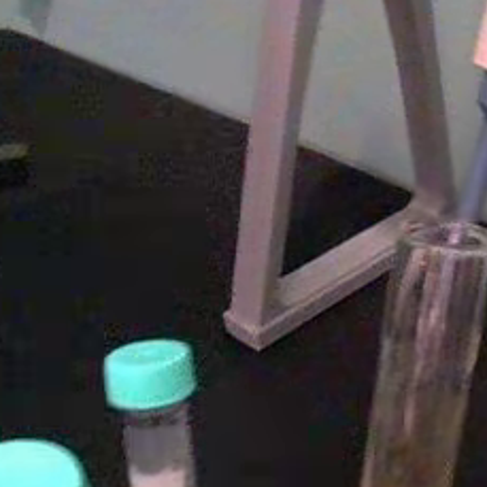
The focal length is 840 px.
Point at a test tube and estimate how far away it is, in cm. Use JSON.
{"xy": [434, 294], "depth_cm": 14.7}
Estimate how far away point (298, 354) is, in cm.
41.1
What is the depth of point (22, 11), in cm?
79.9
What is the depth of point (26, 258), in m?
0.48
